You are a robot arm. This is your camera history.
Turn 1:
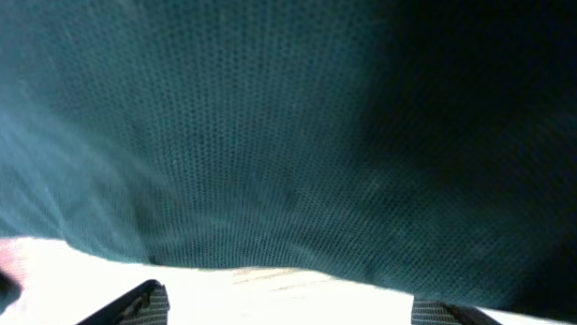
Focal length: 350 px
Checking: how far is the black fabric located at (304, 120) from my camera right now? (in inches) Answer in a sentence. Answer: Relative to the camera, the black fabric located at (304, 120) sits at a depth of 3.1 inches.
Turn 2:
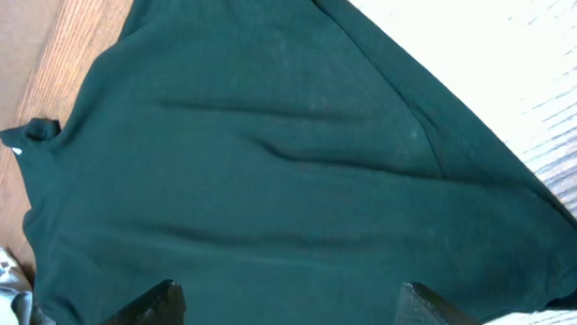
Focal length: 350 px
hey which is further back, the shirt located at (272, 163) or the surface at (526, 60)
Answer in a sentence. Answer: Depth comparison of the shirt located at (272, 163) and the surface at (526, 60): the farther is the shirt located at (272, 163).
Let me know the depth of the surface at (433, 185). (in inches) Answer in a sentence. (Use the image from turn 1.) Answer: The z-distance from the camera to the surface at (433, 185) is 3.0 inches.
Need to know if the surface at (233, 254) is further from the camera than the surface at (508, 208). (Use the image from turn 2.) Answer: yes
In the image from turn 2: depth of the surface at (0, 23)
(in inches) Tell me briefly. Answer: The surface at (0, 23) sits 16.5 inches from the camera.
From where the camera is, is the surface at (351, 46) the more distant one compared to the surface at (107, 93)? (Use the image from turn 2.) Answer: no
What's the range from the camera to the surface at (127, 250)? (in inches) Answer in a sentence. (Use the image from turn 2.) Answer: The camera is separated from the surface at (127, 250) by 16.2 inches.
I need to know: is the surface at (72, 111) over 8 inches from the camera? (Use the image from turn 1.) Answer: no
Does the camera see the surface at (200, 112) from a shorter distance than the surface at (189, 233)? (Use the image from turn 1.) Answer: yes
